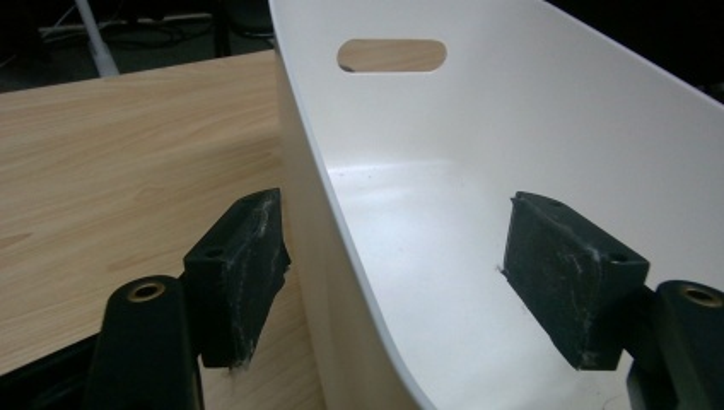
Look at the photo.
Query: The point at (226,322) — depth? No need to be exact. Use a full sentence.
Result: Measured from the camera, the point at (226,322) is 0.07m away.
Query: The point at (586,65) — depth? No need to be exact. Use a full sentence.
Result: Measured from the camera, the point at (586,65) is 0.23m away.
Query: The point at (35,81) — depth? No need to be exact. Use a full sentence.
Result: Measured from the camera, the point at (35,81) is 1.42m away.
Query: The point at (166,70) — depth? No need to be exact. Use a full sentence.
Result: Measured from the camera, the point at (166,70) is 0.41m away.
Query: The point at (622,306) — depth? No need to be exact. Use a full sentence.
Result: Measured from the camera, the point at (622,306) is 0.07m away.
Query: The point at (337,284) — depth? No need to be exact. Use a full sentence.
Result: Measured from the camera, the point at (337,284) is 0.09m away.
